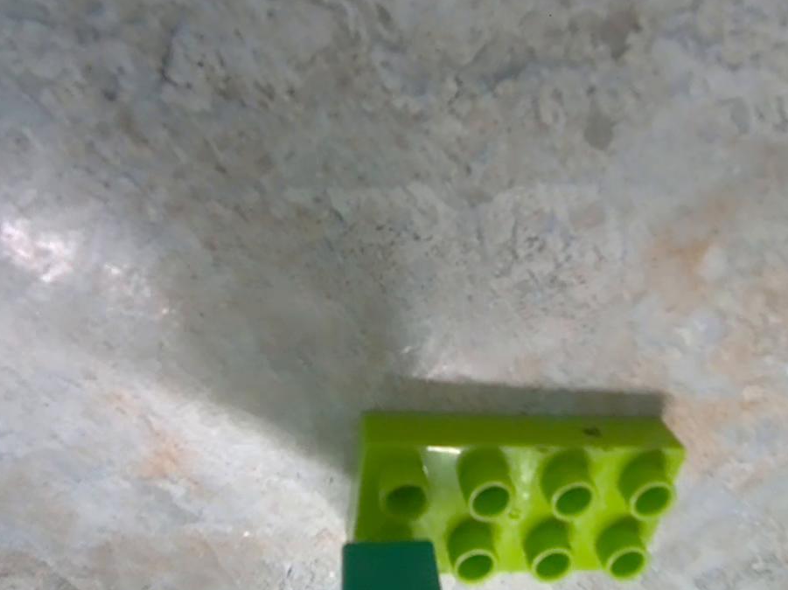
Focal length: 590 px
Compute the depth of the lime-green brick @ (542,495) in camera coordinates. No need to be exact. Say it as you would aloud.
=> eleven centimetres
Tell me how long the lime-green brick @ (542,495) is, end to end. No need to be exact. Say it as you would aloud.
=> six centimetres
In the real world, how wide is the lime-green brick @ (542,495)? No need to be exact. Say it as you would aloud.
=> three centimetres
